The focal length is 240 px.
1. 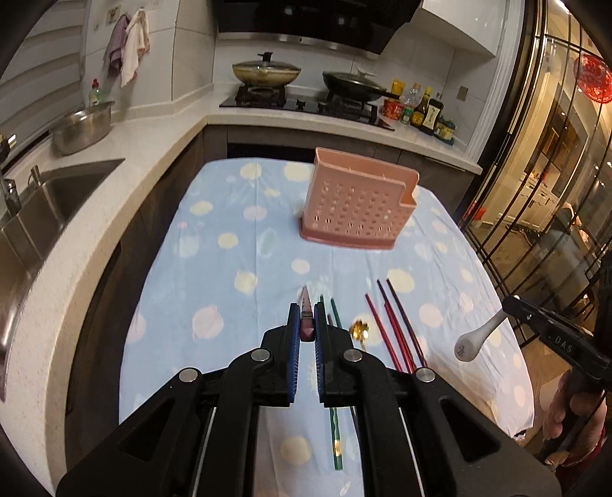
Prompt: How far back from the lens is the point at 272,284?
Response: About 33.2 cm

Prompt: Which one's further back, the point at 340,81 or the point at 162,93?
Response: The point at 340,81

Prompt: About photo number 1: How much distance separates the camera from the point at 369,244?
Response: About 42.3 cm

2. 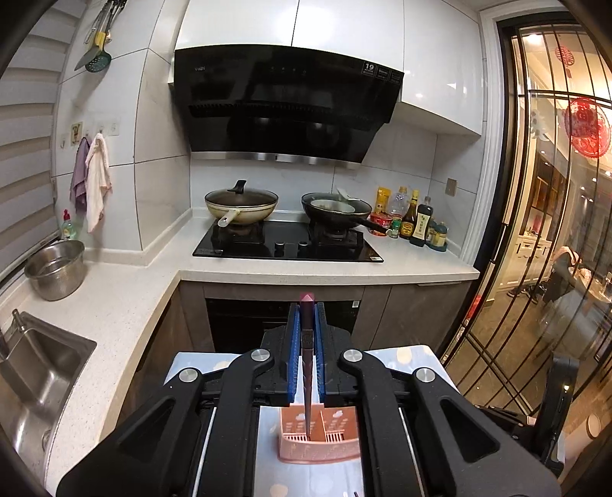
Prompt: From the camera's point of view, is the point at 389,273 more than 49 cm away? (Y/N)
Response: Y

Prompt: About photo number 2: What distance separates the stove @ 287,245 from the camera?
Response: About 98.6 cm

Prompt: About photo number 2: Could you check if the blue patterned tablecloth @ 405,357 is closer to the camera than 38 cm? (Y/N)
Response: N

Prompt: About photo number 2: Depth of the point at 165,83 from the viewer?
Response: About 60.6 cm

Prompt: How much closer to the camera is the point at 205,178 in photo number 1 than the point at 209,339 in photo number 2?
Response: 38.9 cm

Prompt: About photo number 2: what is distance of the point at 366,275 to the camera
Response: About 83.2 cm

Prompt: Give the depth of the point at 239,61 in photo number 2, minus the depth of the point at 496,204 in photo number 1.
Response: -127.3 cm

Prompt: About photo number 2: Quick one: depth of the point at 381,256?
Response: About 100.1 cm

